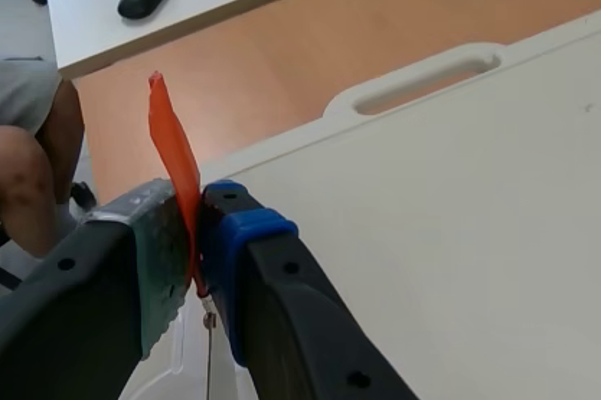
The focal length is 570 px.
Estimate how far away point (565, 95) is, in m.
0.339
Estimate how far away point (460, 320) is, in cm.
27.5
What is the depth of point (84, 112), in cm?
77.5
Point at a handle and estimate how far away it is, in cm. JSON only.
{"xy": [480, 56], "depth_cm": 38.5}
